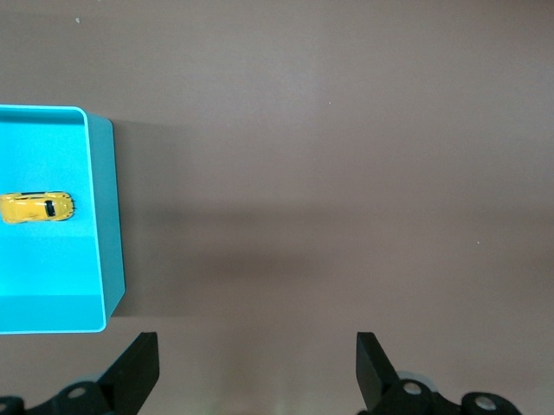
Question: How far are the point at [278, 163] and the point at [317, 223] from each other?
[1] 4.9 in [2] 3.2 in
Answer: [1] 4.9 in

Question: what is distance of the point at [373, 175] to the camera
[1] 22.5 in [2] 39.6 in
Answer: [1] 22.5 in

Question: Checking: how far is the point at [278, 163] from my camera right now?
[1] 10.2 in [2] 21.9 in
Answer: [2] 21.9 in

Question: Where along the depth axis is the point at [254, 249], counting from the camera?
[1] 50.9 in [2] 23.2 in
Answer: [2] 23.2 in

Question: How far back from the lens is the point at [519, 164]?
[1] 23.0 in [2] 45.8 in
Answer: [1] 23.0 in

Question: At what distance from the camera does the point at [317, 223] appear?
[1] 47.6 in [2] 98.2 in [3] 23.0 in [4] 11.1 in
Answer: [3] 23.0 in

